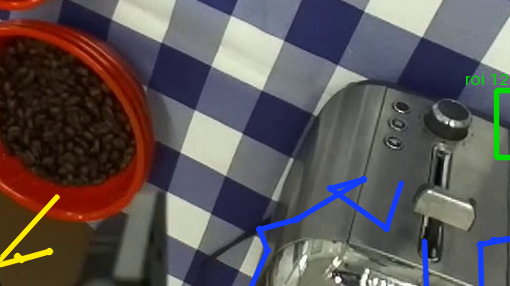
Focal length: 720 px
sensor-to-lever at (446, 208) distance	14.4 in
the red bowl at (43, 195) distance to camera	21.9 in
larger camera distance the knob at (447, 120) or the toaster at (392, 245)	The knob
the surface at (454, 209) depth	14.4 in
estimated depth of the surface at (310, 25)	19.2 in
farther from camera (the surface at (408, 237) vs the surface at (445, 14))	The surface at (445, 14)
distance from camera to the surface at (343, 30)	19.0 in
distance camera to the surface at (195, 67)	20.8 in
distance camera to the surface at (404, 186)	15.9 in
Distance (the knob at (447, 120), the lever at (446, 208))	3.4 in
